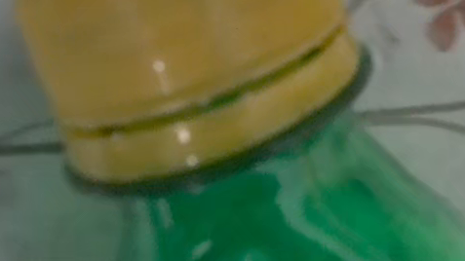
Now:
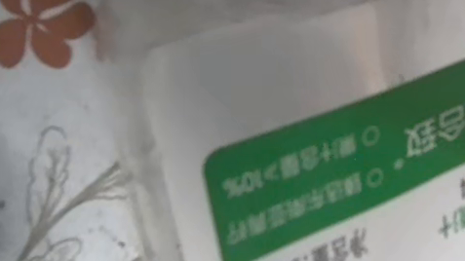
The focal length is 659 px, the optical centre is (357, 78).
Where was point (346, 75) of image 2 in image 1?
out of view
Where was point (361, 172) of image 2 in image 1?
out of view
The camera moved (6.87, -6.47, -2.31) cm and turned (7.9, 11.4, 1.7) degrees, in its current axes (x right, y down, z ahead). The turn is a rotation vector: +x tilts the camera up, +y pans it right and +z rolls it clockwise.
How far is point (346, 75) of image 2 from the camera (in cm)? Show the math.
In image 1: out of view, so can't triangulate
Depth by eye: about 9.5 cm
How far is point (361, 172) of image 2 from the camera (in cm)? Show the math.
In image 1: out of view, so can't triangulate
Depth by eye: about 10.0 cm
